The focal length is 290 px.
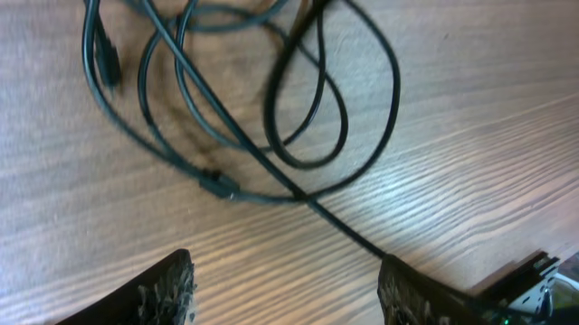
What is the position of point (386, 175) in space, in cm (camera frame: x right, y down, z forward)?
(7.5, 0.9, 22.6)

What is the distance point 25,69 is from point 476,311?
1.506 feet

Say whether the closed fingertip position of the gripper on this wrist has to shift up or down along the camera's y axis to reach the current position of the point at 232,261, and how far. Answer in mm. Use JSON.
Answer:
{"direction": "down", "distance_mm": 29}

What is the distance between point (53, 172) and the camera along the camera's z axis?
132mm

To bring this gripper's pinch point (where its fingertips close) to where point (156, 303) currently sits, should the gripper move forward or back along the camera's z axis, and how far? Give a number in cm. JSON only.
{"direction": "back", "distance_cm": 2.4}

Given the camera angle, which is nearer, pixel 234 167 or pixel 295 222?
pixel 234 167

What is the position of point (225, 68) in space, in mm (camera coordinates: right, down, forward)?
(-33, -49, 151)

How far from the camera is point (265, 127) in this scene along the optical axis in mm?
171

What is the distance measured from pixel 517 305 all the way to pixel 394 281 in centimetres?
39.1

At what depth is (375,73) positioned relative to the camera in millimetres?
193

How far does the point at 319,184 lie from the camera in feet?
0.658

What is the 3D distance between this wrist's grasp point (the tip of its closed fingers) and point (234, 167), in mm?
86

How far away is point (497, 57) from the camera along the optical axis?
0.242m

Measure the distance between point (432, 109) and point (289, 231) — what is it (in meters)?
0.145

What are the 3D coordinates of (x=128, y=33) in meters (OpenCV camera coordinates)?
(-0.071, -0.058, 0.129)

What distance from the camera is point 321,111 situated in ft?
0.604

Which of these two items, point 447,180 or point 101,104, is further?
point 447,180

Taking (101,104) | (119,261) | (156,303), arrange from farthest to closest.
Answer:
(119,261), (101,104), (156,303)

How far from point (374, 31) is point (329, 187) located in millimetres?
105

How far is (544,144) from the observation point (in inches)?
12.65

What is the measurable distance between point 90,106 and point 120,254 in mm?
78

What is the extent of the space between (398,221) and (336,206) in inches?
2.82

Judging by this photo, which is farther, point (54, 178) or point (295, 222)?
point (295, 222)

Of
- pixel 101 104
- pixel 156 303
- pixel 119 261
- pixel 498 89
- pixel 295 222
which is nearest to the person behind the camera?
pixel 156 303

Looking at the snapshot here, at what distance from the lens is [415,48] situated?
20.2 centimetres

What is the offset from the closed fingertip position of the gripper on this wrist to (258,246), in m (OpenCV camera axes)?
(-0.020, 0.021, 0.098)

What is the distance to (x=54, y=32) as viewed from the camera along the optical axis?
0.387ft
